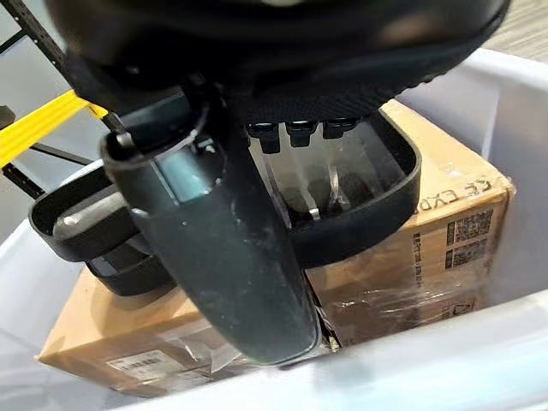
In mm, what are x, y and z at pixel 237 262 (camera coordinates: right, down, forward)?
(-9, 12, 63)

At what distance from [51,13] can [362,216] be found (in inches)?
5.15

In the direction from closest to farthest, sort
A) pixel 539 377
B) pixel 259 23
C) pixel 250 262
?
pixel 259 23 < pixel 250 262 < pixel 539 377

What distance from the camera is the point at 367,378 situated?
11.1cm

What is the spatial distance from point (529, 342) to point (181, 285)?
0.135 meters

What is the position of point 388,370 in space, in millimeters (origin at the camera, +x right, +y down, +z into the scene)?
(49, 67, 111)

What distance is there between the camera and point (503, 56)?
0.175 metres

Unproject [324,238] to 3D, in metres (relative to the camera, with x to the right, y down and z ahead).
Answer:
(0.028, 0.013, 0.139)

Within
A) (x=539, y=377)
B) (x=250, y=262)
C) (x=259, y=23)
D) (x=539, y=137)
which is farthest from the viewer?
(x=539, y=137)

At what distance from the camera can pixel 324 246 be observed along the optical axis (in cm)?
14.2

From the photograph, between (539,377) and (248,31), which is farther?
(539,377)

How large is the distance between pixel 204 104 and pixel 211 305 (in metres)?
0.049

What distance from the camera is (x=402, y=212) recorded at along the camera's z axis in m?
0.144

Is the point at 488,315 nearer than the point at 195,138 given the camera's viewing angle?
No

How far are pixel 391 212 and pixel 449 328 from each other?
0.059 m

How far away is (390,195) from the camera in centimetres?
13.8

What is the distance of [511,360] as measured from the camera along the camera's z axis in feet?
0.330

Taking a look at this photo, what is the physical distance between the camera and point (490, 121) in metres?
0.193

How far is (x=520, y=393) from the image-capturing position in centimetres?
9.5

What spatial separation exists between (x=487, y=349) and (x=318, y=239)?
3.26 inches

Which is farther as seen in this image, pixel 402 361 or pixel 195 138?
pixel 402 361

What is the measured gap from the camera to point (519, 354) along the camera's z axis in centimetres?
10.1
